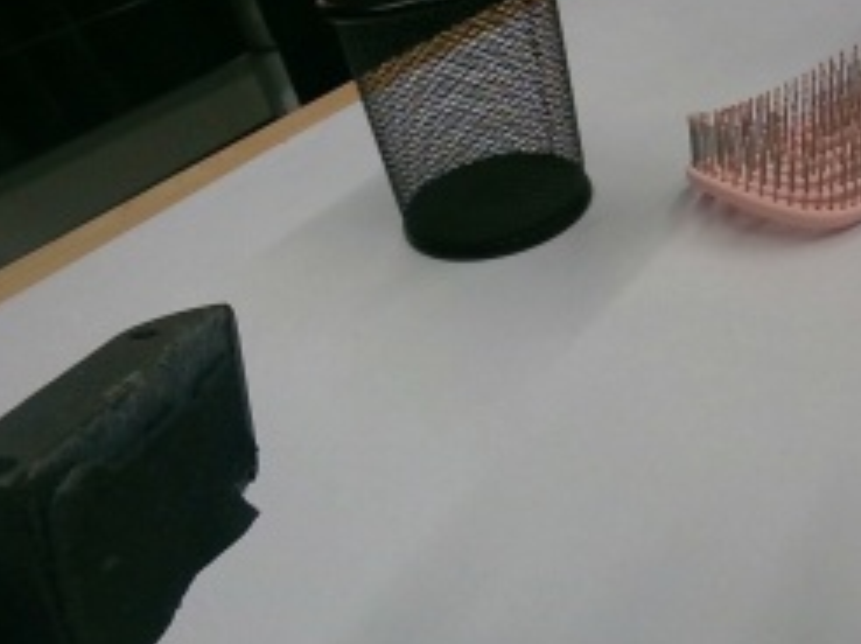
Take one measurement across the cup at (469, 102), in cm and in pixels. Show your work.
Real size ≈ 7.7 cm
Edge pixels: (370, 116), (571, 88)
Apparent size = √((571 − 370)² + (116 − 88)²) = 203 px
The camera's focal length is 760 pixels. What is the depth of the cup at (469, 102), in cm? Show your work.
Distance = focal length × real size / apparent size = 760 × 7.7 / 203 = 28.8 cm
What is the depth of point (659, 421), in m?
0.217
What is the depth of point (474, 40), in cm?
25.4
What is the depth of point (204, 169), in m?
0.489
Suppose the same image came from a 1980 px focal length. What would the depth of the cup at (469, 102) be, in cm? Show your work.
Distance = focal length × real size / apparent size = 1980 × 7.7 / 203 = 75.1 cm
